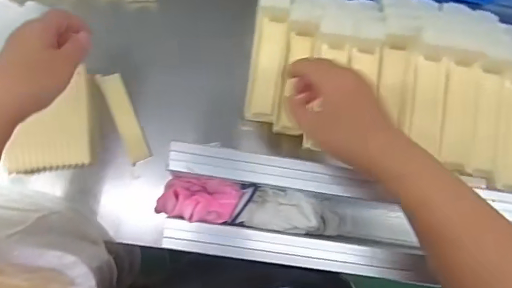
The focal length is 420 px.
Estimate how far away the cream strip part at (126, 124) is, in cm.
51.5
